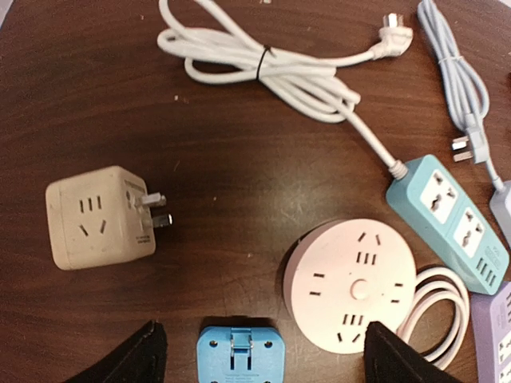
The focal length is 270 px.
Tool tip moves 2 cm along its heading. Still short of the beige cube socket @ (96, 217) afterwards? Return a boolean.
true
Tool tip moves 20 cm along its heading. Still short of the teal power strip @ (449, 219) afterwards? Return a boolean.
false
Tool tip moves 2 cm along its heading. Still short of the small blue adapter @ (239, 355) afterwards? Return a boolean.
true
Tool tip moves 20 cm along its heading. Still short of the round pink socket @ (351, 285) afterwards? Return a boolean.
false
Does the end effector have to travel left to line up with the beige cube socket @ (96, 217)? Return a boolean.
true
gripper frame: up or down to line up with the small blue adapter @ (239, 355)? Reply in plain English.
To aim directly at the small blue adapter @ (239, 355), the end effector must shift, in its own frame, down.
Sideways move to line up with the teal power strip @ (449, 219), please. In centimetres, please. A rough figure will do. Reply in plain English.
Lining my fingers up with the teal power strip @ (449, 219) takes a sideways move of 15 cm to the right.
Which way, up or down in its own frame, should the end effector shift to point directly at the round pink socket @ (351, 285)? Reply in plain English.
In the end effector's frame, the vertical direction toward the round pink socket @ (351, 285) is down.
